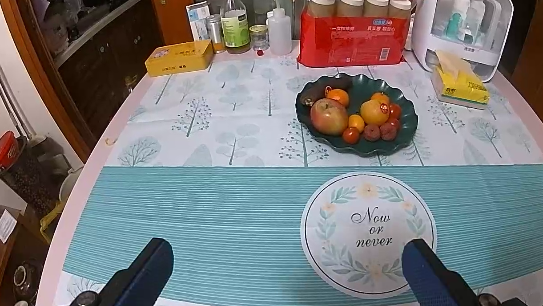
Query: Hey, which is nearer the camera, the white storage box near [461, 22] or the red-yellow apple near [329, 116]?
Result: The nearer one is the red-yellow apple.
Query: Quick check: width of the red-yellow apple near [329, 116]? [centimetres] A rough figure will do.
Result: Maybe 7 centimetres.
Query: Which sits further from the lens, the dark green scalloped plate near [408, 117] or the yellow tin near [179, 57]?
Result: The yellow tin is further away.
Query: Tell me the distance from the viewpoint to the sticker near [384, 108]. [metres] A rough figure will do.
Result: Maybe 0.47 metres.
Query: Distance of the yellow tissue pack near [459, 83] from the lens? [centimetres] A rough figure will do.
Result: The depth is 53 centimetres.
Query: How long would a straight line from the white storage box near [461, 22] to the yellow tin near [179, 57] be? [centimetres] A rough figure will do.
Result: approx 80 centimetres
